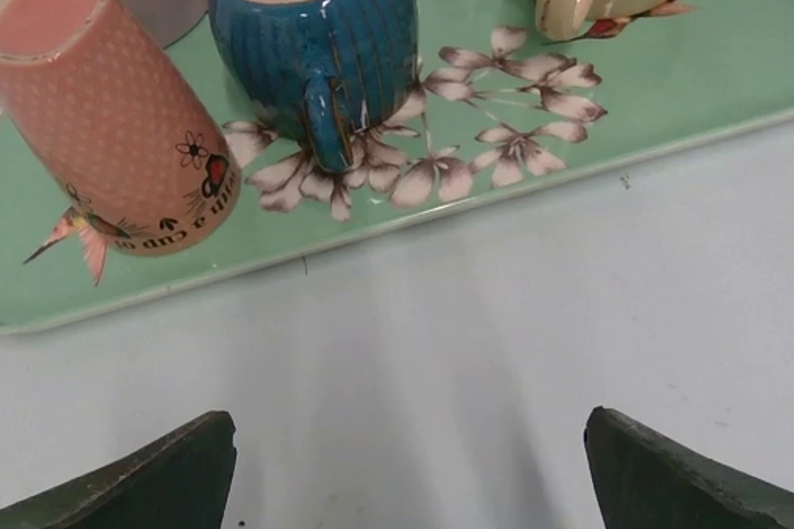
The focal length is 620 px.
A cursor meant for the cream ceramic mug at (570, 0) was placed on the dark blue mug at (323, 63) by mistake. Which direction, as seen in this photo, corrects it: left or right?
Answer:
Right
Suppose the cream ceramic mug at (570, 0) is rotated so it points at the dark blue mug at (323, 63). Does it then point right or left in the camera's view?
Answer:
Left
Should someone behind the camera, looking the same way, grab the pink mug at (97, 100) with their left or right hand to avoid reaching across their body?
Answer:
Left
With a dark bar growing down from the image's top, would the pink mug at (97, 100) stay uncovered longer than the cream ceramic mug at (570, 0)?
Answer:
Yes
